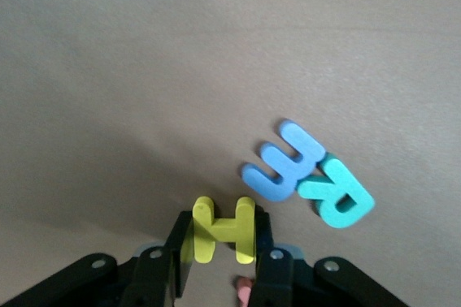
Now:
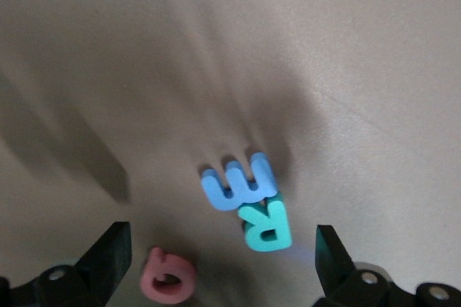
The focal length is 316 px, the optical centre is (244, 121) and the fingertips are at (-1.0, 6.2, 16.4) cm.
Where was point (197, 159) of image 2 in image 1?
[230, 162]
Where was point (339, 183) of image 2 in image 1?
[384, 110]
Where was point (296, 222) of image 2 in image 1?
[366, 175]
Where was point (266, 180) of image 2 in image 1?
[306, 144]
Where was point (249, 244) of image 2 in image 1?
[330, 223]
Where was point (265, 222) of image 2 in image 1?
[333, 191]
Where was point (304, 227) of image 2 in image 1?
[378, 177]
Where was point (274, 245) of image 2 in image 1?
[357, 212]
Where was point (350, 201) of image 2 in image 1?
[409, 123]
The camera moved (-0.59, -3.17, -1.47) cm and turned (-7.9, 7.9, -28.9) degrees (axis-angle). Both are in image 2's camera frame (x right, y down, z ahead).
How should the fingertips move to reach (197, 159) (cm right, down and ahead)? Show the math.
Match in image 1: (230, 162)
Lens distortion: small
Without the rotation = (230, 162) rotated by (7.9, -7.9, 28.9) degrees = (180, 97)
Shift in y = 97 - 159 = -62 px
Pixels from centre = 97 - 121 = -24 px
Depth = (focal length * move down - pixels from centre * move ahead) / shift = (316 * (-3.17) - (-24) * (-1.47)) / (-62) = (-1001.72 - 35.28) / (-62) = -1037 / (-62) = 16.7 cm
Right of the camera = (x - centre x) * depth / focal length = (197 - 244) * 16.7 / 316 = -2.5 cm
Down from the camera = (y - centre y) * depth / focal length = (159 - 121) * 16.7 / 316 = 2.0 cm
Offset = (right, down, depth) - fingertips = (-2.5, 2.0, 16.7) - (-1.0, 6.2, 16.4) = (-1.5, -4.2, 0.3) cm
Between the fingers? no
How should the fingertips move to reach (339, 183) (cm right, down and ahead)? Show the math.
Match in image 1: (384, 110)
Lens distortion: small
Without the rotation = (384, 110) rotated by (7.9, -7.9, 28.9) degrees = (335, 125)
Shift in y = 125 - 183 = -58 px
Pixels from centre = 125 - 121 = 4 px
Depth = (focal length * move down - pixels from centre * move ahead) / shift = (316 * (-3.17) - 4 * (-1.47)) / (-58) = (-1001.72 - (-5.88)) / (-58) = -995.84 / (-58) = 17.2 cm
Right of the camera = (x - centre x) * depth / focal length = (339 - 244) * 17.2 / 316 = 5.2 cm
Down from the camera = (y - centre y) * depth / focal length = (183 - 121) * 17.2 / 316 = 3.4 cm
Offset = (right, down, depth) - fingertips = (5.2, 3.4, 17.2) - (-1.0, 6.2, 16.4) = (6.2, -2.8, 0.8) cm
Between the fingers? no
